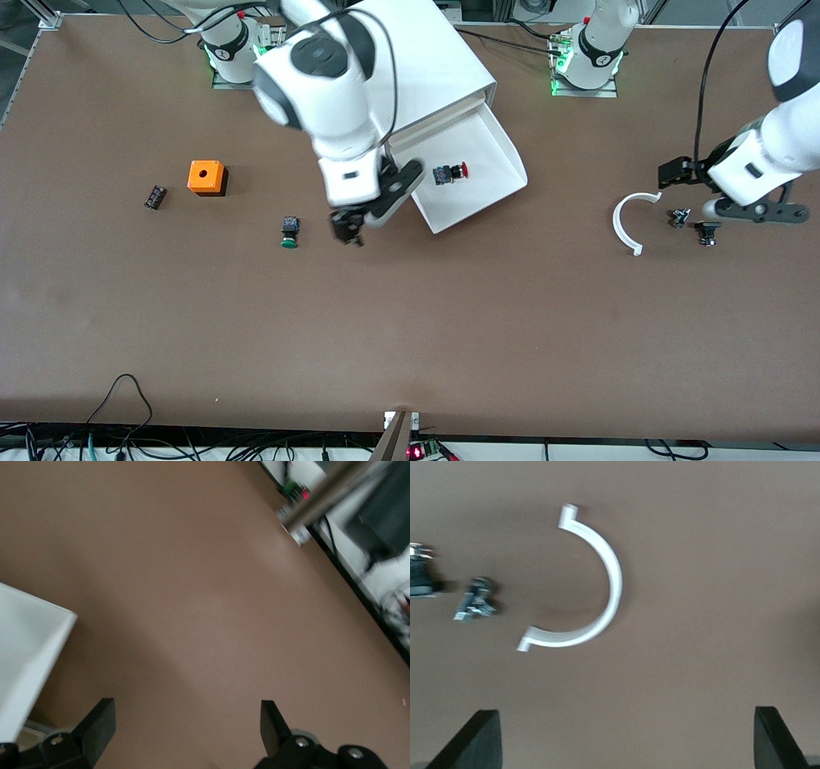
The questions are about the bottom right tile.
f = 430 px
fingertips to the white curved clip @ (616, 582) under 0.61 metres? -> Yes.
